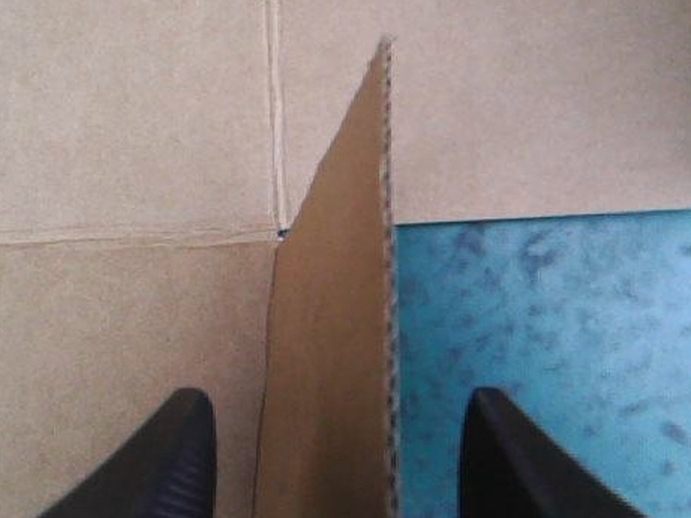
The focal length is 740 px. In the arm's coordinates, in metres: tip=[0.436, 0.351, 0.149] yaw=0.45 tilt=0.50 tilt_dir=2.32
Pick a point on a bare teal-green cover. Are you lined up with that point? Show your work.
Bare teal-green cover: at (597, 328)
Spot straight below the gripper: (333, 441)
Gap right in the image ≈ 0.053 m
Gap up in the image ≈ 0.020 m
Image right, in the arm's axes = (cos(yaw), sin(yaw)) = (cos(0.45), sin(0.45)) = (0.900, 0.435)
Image up, in the arm's axes = (-sin(yaw), cos(yaw)) = (-0.435, 0.900)
Move = gap right * image right + gap up * image up = 0.053 * (0.900, 0.435) + 0.020 * (-0.435, 0.900) = (0.039, 0.041) m
Target = tip + move = (0.436, 0.351) + (0.039, 0.041) = (0.475, 0.392) m
Distance to move = sqrt(0.039^2 + 0.041^2) = 0.057 m
Lined up (within 0.02 m)? 0.057 >= 0.02, so no
